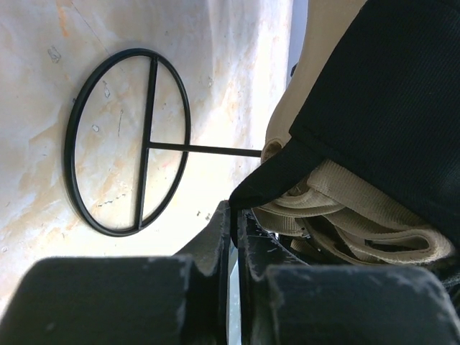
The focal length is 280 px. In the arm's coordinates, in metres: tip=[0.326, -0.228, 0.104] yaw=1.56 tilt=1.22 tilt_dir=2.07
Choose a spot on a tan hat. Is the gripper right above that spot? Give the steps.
Tan hat: pixel (345, 208)
Where the gripper would land: (235, 209)
Gap right in the image ≈ -0.003 m
Gap up in the image ≈ 0.014 m
Image right, in the arm's axes = (cos(yaw), sin(yaw)) = (cos(1.56), sin(1.56)) = (0.011, 1.000)
Image up, in the arm's axes = (-sin(yaw), cos(yaw)) = (-1.000, 0.011)
Move = gap right * image right + gap up * image up = -0.003 * (0.011, 1.000) + 0.014 * (-1.000, 0.011) = (-0.014, -0.003) m
Goal = tip + move = (0.326, -0.228) + (-0.014, -0.003) = (0.312, -0.231) m
Length of the move = sqrt((-0.014)^2 + (-0.003)^2) = 0.014 m
Lined up (within 0.02 m)? 0.014 < 0.02, so yes
